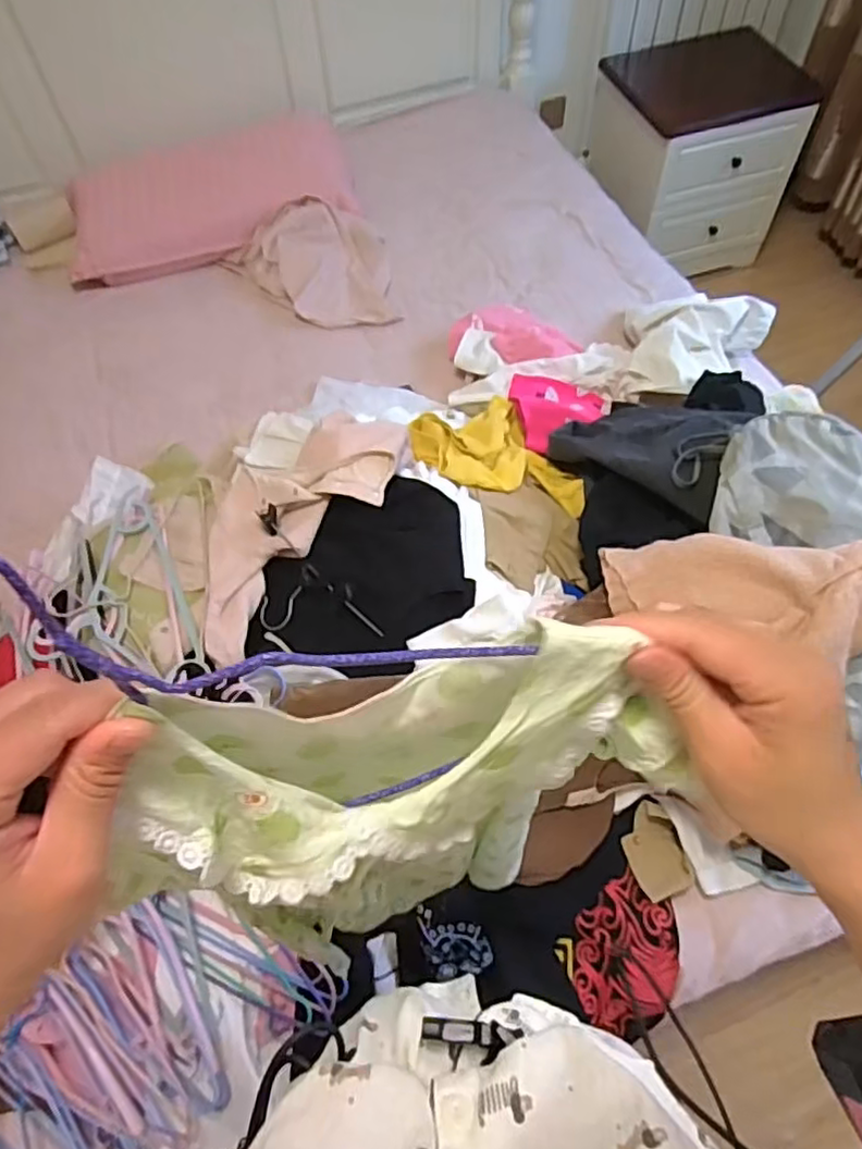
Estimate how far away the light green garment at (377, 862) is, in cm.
31.6
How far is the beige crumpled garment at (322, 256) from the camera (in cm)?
149.2
